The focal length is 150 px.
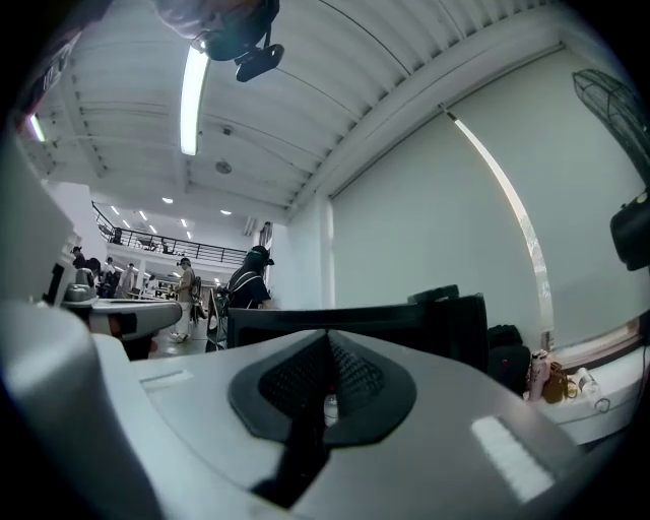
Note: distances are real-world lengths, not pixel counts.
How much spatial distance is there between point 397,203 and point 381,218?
208mm

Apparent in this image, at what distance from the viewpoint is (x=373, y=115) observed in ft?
4.03

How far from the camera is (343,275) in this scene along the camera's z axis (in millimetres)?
1695

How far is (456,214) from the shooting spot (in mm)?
853

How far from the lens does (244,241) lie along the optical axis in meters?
7.33

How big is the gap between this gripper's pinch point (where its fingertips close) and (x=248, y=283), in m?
1.28

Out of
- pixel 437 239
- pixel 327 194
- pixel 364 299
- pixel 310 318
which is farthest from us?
pixel 327 194

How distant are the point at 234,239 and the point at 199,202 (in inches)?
223.03

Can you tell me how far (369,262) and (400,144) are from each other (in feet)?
4.17

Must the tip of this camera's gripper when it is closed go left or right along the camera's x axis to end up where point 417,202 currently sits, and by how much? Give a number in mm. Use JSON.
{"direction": "right", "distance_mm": 747}

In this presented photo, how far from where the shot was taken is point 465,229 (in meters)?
0.80

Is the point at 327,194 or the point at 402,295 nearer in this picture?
the point at 402,295

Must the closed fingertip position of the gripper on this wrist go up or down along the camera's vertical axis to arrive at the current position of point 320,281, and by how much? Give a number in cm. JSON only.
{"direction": "down", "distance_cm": 24.9}

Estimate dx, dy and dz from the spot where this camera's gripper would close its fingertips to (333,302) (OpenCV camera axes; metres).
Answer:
(0.081, 0.479, 1.587)

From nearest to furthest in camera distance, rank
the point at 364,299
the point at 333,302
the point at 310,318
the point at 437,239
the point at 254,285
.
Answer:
1. the point at 310,318
2. the point at 437,239
3. the point at 254,285
4. the point at 364,299
5. the point at 333,302

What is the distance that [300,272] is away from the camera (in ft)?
7.17

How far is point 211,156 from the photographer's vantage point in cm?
156.8

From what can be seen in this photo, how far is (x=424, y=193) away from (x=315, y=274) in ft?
4.64

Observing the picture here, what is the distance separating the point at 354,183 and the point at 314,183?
63.9cm

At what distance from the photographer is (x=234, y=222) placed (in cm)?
715.3

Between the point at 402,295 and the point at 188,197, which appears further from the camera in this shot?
the point at 188,197

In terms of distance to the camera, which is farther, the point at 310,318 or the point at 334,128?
the point at 334,128

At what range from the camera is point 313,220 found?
83.77 inches

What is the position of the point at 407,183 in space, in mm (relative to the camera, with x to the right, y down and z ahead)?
(719, -643, 1201)

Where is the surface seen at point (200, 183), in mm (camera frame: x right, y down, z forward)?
(-2078, -1186, 1953)

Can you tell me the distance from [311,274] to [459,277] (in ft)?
5.04

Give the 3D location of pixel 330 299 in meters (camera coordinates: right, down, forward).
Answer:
(0.040, 0.494, 1.687)
